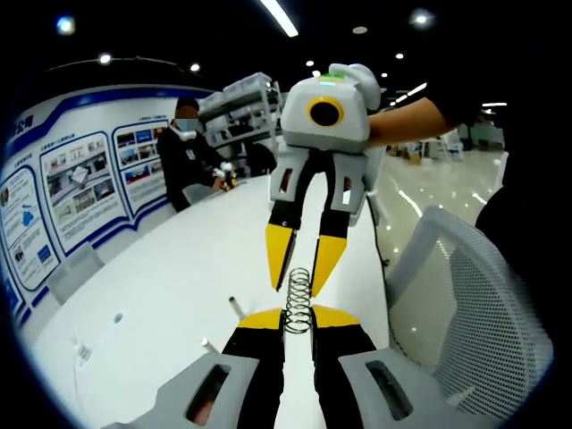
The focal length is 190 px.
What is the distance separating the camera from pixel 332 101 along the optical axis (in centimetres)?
11.6

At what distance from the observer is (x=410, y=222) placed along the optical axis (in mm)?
1866

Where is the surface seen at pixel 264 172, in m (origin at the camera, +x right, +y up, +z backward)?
(-0.316, 0.559, -2.195)

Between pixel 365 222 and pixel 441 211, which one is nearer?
pixel 441 211

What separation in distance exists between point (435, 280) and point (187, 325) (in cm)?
43.8

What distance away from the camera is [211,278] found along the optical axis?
1.402ft

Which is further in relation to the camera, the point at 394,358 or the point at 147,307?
the point at 147,307

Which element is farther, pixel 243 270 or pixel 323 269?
pixel 243 270

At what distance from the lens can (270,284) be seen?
1.233 ft

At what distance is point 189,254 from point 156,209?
1979 millimetres

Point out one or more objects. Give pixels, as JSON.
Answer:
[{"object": "spring", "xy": [298, 298]}]

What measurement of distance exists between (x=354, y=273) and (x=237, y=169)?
2.279 meters

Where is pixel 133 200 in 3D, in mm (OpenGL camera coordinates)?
(-1849, 214, -1638)

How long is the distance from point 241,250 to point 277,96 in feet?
8.671

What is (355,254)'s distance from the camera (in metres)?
0.408

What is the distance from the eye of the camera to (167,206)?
83.74 inches

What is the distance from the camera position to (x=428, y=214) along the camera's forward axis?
232 mm

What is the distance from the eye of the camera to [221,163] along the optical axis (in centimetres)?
144.5
